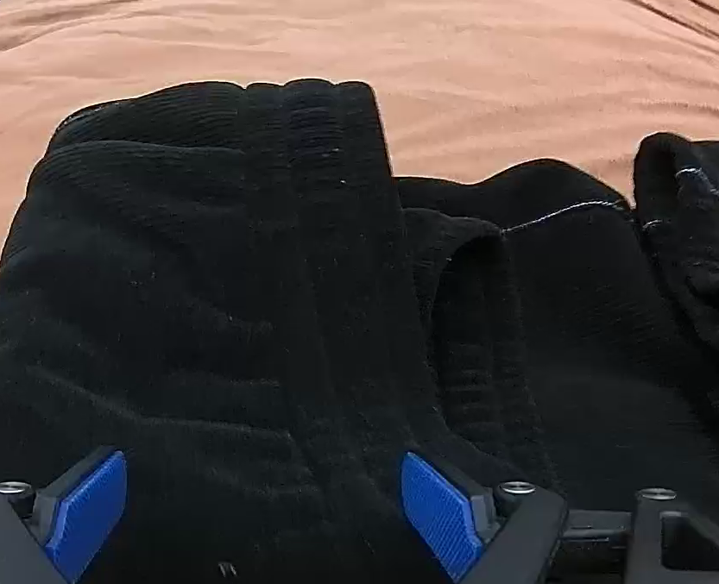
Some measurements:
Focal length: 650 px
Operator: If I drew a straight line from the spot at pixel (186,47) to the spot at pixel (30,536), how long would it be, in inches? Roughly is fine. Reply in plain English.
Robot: Taking depth into account, the spot at pixel (186,47) and the spot at pixel (30,536) are 17 in apart.
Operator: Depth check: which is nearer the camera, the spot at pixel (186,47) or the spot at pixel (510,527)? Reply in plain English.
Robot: Measured from the camera, the closer of the spot at pixel (186,47) and the spot at pixel (510,527) is the spot at pixel (510,527).
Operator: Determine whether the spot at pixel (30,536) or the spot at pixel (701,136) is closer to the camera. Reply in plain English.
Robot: Of the spot at pixel (30,536) and the spot at pixel (701,136), nearest the camera position is the spot at pixel (30,536).
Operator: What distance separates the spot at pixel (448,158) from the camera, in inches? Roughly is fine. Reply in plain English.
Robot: From the viewpoint of this photo, the spot at pixel (448,158) is 14 in away.
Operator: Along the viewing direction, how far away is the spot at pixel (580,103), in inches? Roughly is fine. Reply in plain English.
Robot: Seen from the camera, the spot at pixel (580,103) lies at a depth of 16 in.
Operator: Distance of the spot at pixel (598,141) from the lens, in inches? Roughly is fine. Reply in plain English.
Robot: The spot at pixel (598,141) is at a depth of 15 in.
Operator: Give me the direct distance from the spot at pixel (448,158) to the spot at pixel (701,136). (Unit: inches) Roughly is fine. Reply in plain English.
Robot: Measured in 3D, the distance from the spot at pixel (448,158) to the spot at pixel (701,136) is 7 in.
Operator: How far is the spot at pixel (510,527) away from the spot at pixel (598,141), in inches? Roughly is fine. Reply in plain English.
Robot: The actual distance between the spot at pixel (510,527) and the spot at pixel (598,141) is close to 13 in.
